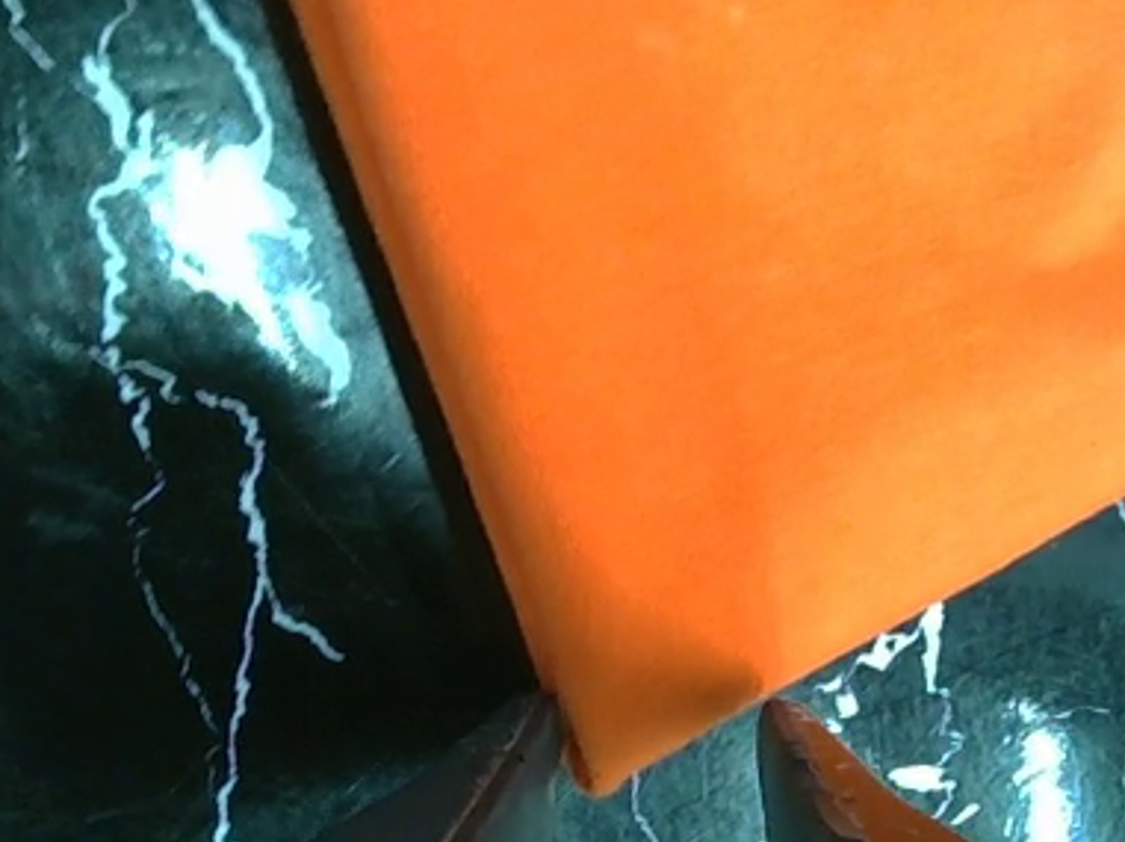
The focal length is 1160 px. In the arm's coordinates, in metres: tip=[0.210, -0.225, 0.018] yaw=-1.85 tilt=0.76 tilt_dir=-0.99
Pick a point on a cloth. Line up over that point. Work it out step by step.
Cloth: pixel (845, 220)
Spot straight below the gripper: (648, 736)
Gap right in the image: about 0.022 m
Gap up in the image: about 0.065 m
Image right, in the arm's axes = (cos(yaw), sin(yaw)) = (cos(-1.85), sin(-1.85)) = (-0.276, -0.961)
Image up, in the arm's axes = (-sin(yaw), cos(yaw)) = (0.961, -0.276)
Move = gap right * image right + gap up * image up = 0.022 * (-0.276, -0.961) + 0.065 * (0.961, -0.276) = (0.056, -0.039) m
New position = tip + move = (0.210, -0.225) + (0.056, -0.039) = (0.266, -0.264) m
Length of the move = sqrt(0.056^2 + (-0.039)^2) = 0.068 m
Already lined up (within 0.02 m)? 0.068 >= 0.02, so no
